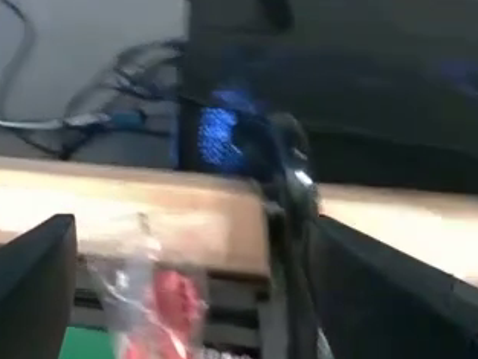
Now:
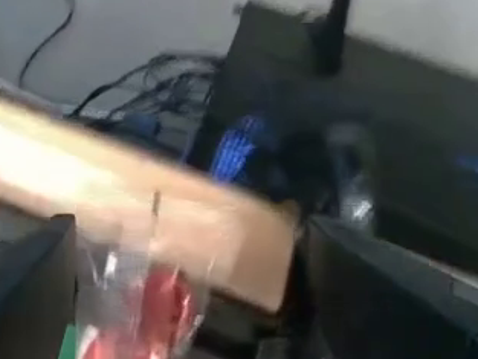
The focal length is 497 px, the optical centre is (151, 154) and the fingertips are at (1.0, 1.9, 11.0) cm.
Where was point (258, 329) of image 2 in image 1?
[256, 293]
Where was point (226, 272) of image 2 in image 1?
[219, 256]
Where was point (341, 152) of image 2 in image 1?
[279, 131]
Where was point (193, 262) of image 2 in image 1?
[188, 256]
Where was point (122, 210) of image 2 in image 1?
[118, 229]
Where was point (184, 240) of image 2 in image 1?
[175, 240]
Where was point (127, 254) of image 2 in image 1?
[132, 267]
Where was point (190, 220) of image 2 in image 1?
[178, 220]
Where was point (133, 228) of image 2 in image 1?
[131, 242]
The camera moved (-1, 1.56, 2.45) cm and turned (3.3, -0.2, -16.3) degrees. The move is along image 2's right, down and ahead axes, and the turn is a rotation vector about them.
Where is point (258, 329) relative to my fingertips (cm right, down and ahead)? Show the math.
Match in image 1: (256, 293)
Lens distortion: small
With the camera's turn undone = (256, 293) rotated by (-3.3, 0.2, 16.3) degrees = (212, 349)
Shift in x = 212 − 258 = -46 px
Pixels from centre = 212 − 151 = 61 px
Depth = (focal length × move right − pixels from centre × move ahead) / shift = (497 × (-1) − 61 × 2.45) / (-46) = (-497 − 149.45) / (-46) = -646.45 / (-46) = 14.1 cm
Right of the camera = (x − centre x) × depth / focal length = (258 − 151) × 14.1 / 497 = 3.0 cm
Down from the camera = (y − centre y) × depth / focal length = (329 − 154) × 14.1 / 497 = 5.0 cm
From the fingertips = (right, down, depth) − fingertips = (3.0, 5.0, 14.1) − (1.0, 1.9, 11.0) = (2.0, 3.1, 3.1) cm
Between the fingers? no
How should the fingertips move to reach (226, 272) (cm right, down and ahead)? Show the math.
Match in image 1: (219, 256)
Lens distortion: small
With the camera's turn undone = (219, 256) rotated by (-3.3, 0.2, 16.3) degrees = (186, 301)
Shift in x = 186 − 226 = -40 px
Pixels from centre = 186 − 151 = 35 px
Depth = (focal length × move right − pixels from centre × move ahead) / shift = (497 × (-1) − 35 × 2.45) / (-40) = (-497 − 85.75) / (-40) = -582.75 / (-40) = 14.6 cm
Right of the camera = (x − centre x) × depth / focal length = (226 − 151) × 14.6 / 497 = 2.2 cm
Down from the camera = (y − centre y) × depth / focal length = (272 − 154) × 14.6 / 497 = 3.5 cm
From the fingertips = (right, down, depth) − fingertips = (2.2, 3.5, 14.6) − (1.0, 1.9, 11.0) = (1.2, 1.6, 3.6) cm
Between the fingers? no
